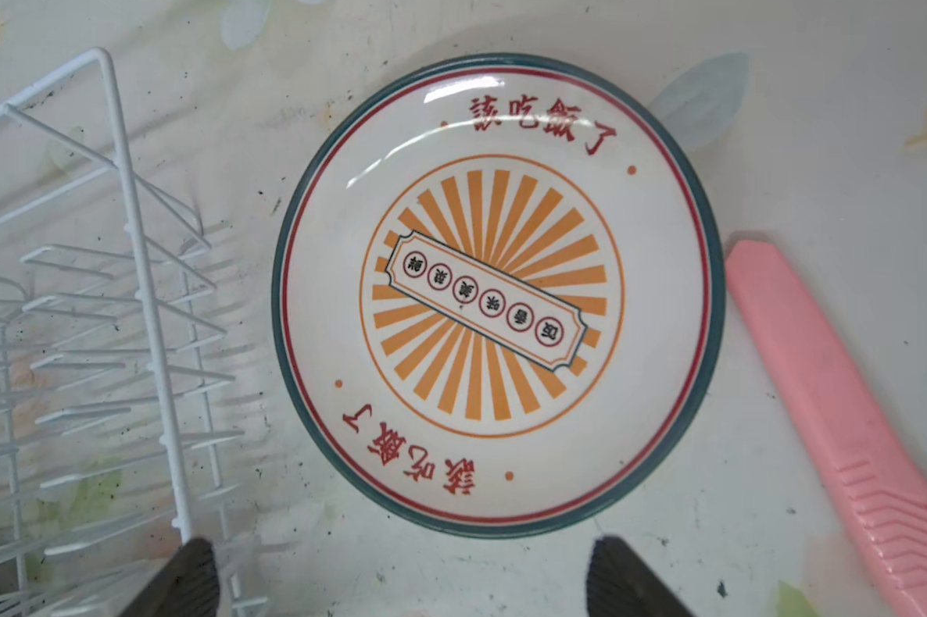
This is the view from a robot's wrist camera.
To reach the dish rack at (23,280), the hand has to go left.
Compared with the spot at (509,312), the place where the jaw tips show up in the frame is lower.
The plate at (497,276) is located 17 cm from the end effector's fingertips.
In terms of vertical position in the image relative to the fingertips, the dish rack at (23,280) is further up.
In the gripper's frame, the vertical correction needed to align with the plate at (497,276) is 3 cm down.
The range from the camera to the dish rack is 37 cm.
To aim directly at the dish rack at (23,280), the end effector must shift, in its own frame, down.
